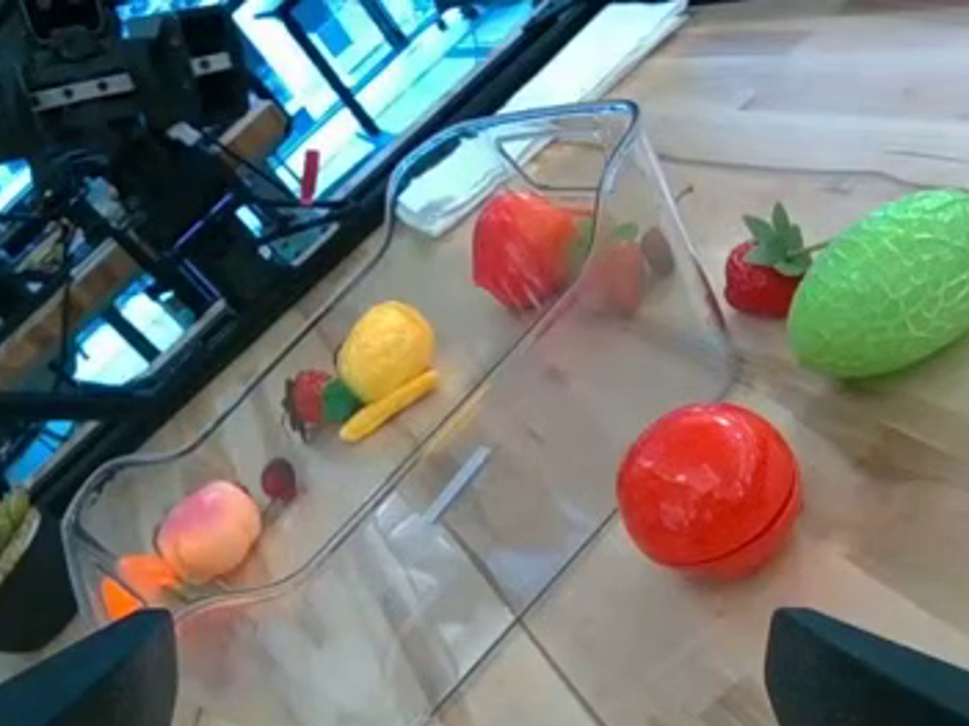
(1) Would a robot be mistaken if it reported that the green fruit @ (904, 280) appears left of the red ball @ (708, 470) in the camera image?
Solution: yes
(2) Sorting the red ball and the green fruit @ (904, 280) by pixel x in descending order, which comes first, the green fruit @ (904, 280) or the red ball?
Solution: the green fruit
(3) To move the red strawberry @ (768, 260) to the centre of the picture, should it be slid left or right?
Solution: left
